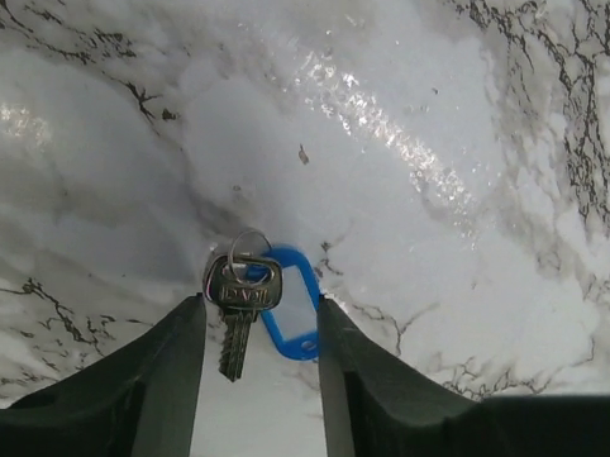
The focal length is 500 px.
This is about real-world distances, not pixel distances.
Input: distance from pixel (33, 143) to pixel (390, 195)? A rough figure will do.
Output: ~0.11 m
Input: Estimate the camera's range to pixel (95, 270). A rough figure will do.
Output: ~0.15 m
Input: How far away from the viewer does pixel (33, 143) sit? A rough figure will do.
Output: ~0.13 m
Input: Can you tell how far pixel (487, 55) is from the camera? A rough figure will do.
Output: ~0.15 m
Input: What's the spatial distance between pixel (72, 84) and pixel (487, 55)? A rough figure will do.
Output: ~0.12 m
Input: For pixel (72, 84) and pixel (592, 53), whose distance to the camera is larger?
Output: Pixel (592, 53)
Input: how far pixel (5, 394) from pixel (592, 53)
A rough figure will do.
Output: ~0.22 m
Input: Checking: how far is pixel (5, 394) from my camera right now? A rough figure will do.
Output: ~0.16 m
